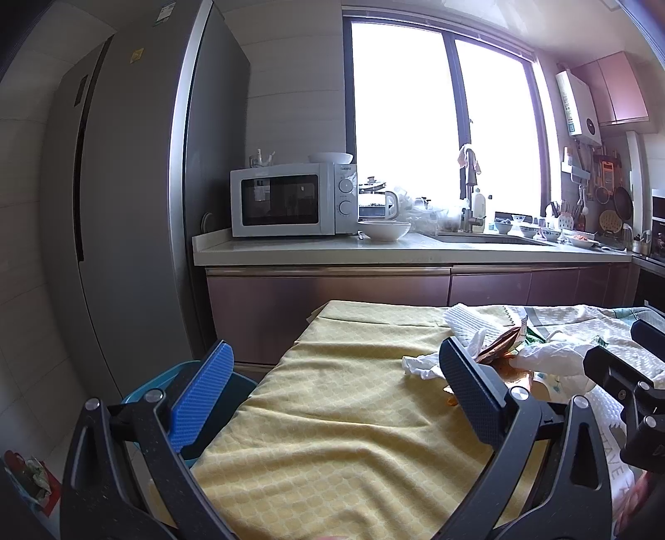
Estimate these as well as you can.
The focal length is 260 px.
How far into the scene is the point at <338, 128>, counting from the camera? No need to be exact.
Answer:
The point at <338, 128> sits 44 in from the camera.
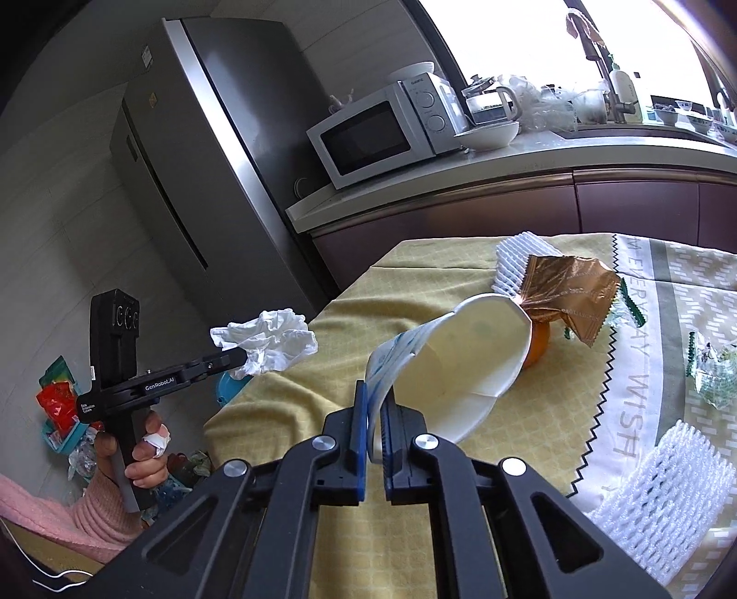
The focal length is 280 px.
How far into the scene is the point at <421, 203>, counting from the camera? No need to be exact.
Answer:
The point at <421, 203> sits 23 in from the camera.
